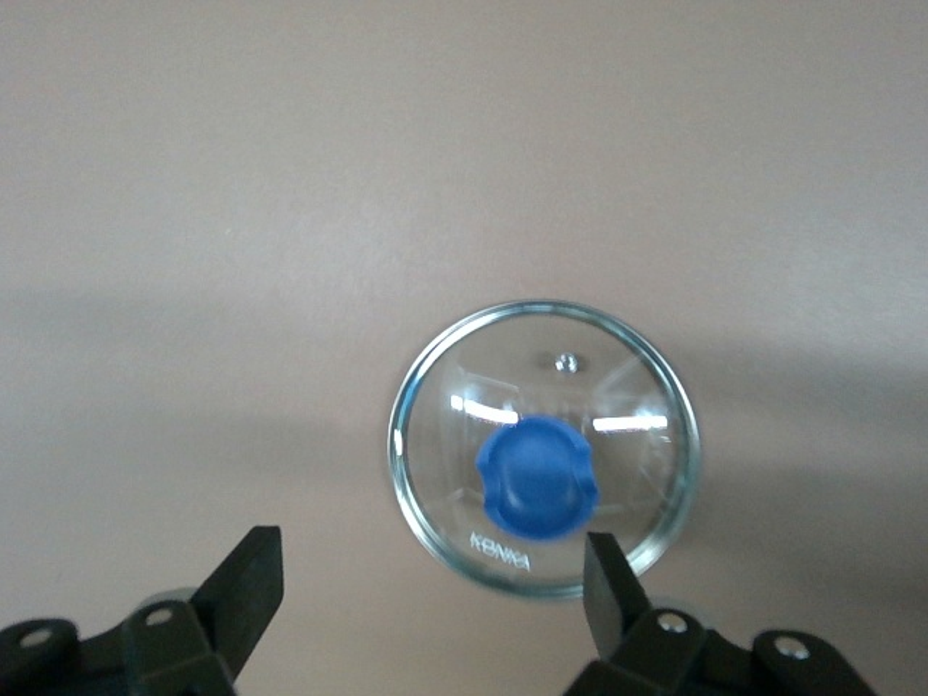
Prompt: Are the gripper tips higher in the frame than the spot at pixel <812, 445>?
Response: no

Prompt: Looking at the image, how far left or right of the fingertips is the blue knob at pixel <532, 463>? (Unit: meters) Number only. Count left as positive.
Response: -0.04

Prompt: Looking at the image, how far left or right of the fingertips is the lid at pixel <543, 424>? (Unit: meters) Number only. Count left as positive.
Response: -0.05

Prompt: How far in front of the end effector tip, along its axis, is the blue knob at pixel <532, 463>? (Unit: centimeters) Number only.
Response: 11

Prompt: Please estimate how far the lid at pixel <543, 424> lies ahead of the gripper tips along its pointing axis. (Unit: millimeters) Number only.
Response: 109

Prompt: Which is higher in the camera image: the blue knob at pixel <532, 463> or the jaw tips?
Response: the blue knob at pixel <532, 463>

